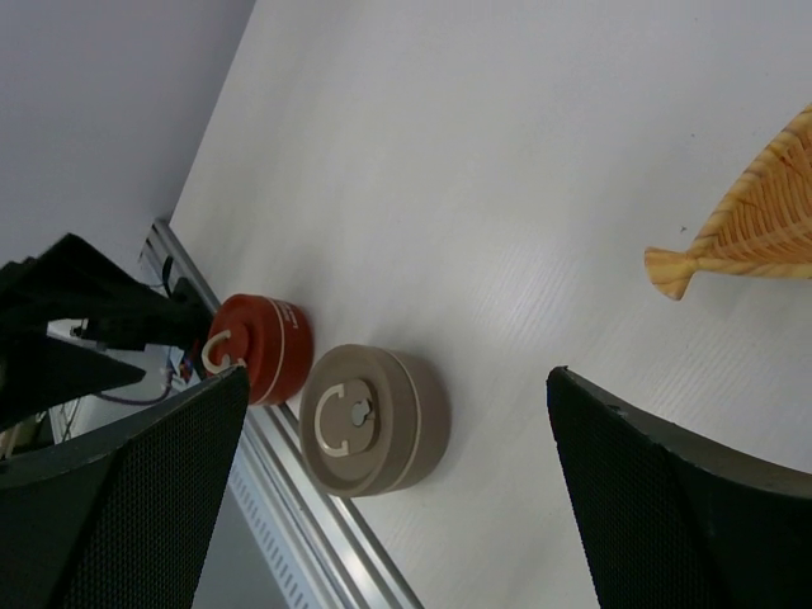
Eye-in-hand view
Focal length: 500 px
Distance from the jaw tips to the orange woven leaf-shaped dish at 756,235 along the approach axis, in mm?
106
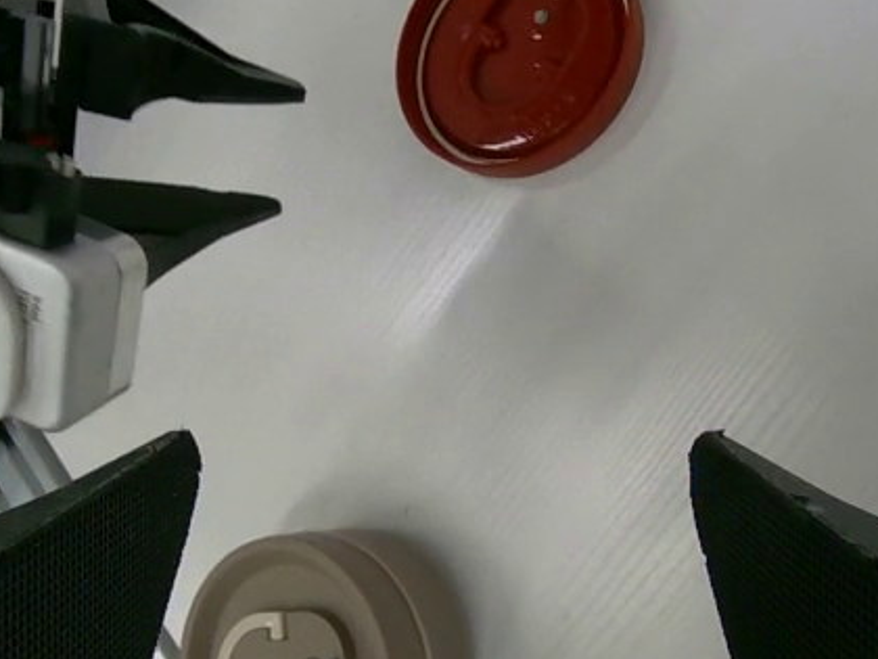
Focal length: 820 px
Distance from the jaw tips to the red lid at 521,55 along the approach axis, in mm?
255
